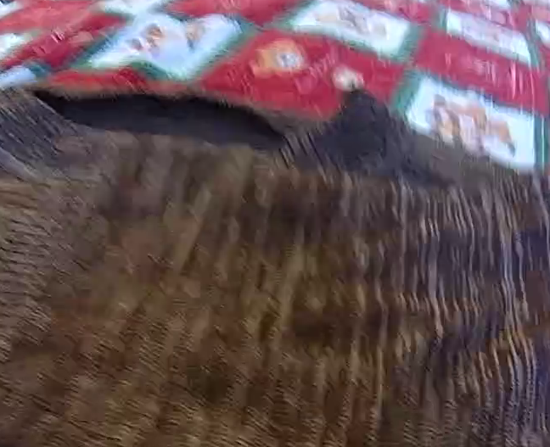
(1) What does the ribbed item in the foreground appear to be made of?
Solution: Knitted fabric
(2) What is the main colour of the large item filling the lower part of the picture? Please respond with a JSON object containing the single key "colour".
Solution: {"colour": "brown"}
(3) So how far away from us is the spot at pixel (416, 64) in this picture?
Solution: 12.6in
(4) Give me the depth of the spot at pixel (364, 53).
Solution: 12.6in
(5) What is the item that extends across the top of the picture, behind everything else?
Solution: A patterned cloth
